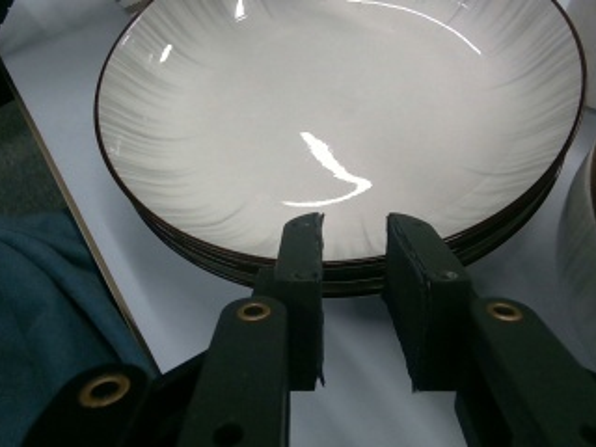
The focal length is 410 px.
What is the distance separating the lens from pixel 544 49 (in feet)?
0.49

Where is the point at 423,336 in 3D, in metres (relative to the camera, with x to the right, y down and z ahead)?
(0.023, 0.021, 0.073)

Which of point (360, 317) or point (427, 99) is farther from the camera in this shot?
point (427, 99)

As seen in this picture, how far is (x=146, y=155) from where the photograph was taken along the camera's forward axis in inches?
6.62

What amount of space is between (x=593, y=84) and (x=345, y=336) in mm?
158

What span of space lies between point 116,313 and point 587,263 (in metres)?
0.18

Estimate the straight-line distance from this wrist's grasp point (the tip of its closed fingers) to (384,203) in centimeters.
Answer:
4.8

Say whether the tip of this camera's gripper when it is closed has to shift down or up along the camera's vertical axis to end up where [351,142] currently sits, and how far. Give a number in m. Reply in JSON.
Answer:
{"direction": "up", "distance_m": 0.042}

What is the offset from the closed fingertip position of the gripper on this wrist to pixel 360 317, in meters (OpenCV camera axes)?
(0.008, 0.028, 0.037)

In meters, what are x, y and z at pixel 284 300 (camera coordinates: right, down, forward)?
(-0.002, 0.014, 0.076)

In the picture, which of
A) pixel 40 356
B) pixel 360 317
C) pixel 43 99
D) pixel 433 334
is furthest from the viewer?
pixel 43 99

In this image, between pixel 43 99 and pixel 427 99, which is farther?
pixel 43 99

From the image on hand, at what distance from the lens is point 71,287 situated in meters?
0.19

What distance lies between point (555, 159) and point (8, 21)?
0.37 m

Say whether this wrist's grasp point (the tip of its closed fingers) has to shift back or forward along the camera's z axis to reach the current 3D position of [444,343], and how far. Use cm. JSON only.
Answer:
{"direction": "back", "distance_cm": 3.9}

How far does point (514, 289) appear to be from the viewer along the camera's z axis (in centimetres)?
14.5

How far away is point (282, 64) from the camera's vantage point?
7.77 inches

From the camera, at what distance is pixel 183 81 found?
19.1 cm

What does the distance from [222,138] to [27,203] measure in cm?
114.0

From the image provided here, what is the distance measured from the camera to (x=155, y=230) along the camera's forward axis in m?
0.13

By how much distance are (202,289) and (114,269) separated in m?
0.04

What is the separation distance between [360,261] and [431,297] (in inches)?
1.31

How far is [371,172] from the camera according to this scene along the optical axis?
166mm

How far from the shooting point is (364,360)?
140mm

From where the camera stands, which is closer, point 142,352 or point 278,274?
point 278,274

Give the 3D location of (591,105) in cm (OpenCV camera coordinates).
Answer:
(13.7, -5.5, 18.1)

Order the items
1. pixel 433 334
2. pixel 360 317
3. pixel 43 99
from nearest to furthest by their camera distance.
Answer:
pixel 433 334
pixel 360 317
pixel 43 99
